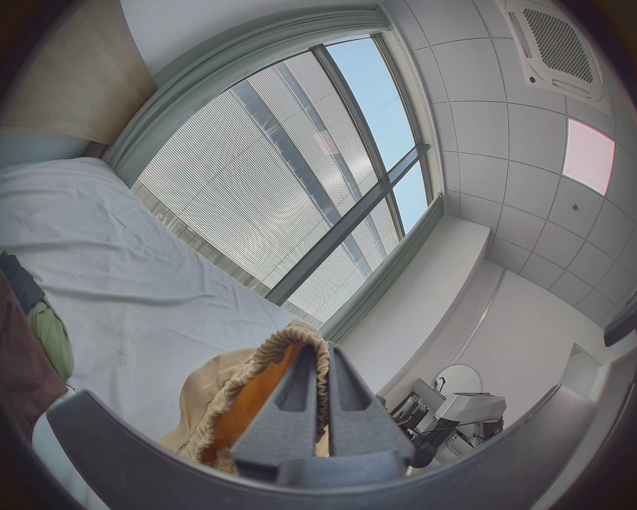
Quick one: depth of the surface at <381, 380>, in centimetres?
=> Its depth is about 156.5 centimetres.
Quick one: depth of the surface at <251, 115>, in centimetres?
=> Its depth is about 89.2 centimetres.
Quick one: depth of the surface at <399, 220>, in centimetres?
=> Its depth is about 204.4 centimetres.
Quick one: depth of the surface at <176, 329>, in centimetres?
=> Its depth is about 38.1 centimetres.
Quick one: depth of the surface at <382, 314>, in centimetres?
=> Its depth is about 203.6 centimetres.
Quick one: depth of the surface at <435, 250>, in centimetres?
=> Its depth is about 218.6 centimetres.
